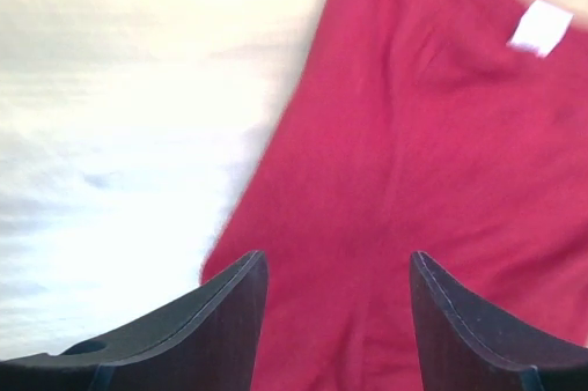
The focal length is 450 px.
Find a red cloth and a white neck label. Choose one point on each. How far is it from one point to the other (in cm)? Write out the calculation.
Red cloth: pixel (470, 150), depth ≈ 27.1 cm
White neck label: pixel (544, 23), depth ≈ 28.9 cm
Difference in the image plane ≈ 9.9 cm
Depth difference = 28.9 - 27.1 = 1.8 cm
Distance = sqrt(difference in the image plane^2 + depth difference^2) = sqrt(9.9^2 + 1.8^2) = 10.1 cm
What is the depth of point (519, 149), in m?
0.28
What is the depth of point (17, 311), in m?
0.22
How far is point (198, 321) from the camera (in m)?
0.09
